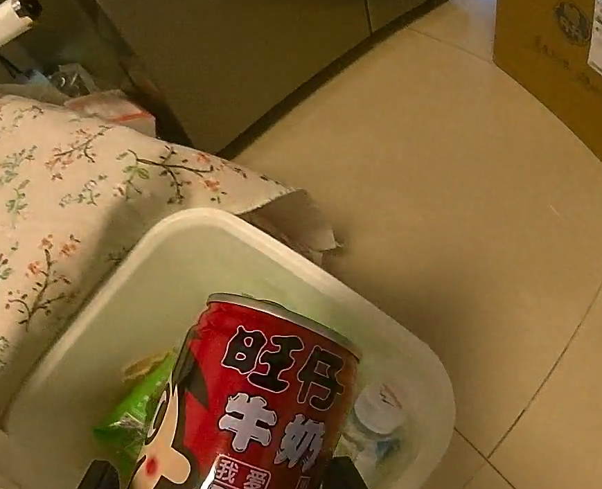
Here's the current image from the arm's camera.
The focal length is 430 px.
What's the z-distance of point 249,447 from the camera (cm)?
~7.9 centimeters
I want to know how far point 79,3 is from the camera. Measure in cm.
~38.7 centimeters
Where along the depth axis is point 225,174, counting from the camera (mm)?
~269 millimeters
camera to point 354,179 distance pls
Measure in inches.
~23.4 inches
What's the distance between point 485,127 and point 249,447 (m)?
~0.657 meters
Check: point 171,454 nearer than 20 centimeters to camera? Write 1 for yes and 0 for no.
1
